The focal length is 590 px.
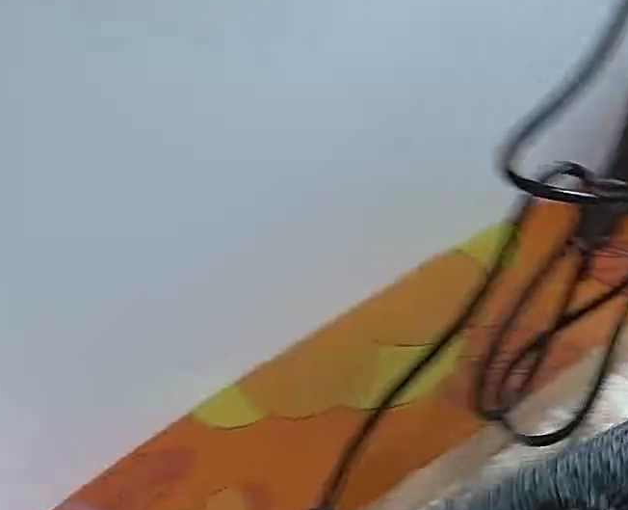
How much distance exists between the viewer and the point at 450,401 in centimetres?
19.4

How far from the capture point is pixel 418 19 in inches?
6.90

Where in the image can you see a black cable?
(564,308)

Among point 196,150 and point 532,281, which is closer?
point 196,150

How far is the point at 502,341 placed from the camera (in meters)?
0.20

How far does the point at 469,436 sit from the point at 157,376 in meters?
0.12

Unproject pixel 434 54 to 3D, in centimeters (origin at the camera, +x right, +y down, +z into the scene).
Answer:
(3.6, -6.6, 18.4)

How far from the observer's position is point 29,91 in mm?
145

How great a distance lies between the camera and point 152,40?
5.99 inches

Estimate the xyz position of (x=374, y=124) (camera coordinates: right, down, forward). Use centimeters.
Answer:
(1.8, -4.3, 19.2)

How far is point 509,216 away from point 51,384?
0.628ft

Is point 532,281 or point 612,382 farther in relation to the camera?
point 532,281

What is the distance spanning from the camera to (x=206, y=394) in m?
0.23

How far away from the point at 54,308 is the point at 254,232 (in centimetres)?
7.1

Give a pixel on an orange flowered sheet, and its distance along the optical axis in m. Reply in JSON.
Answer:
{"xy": [314, 394], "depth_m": 0.216}

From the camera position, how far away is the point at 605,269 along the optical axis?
0.698ft

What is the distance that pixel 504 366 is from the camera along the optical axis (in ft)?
0.65

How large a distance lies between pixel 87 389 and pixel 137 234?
0.06 meters
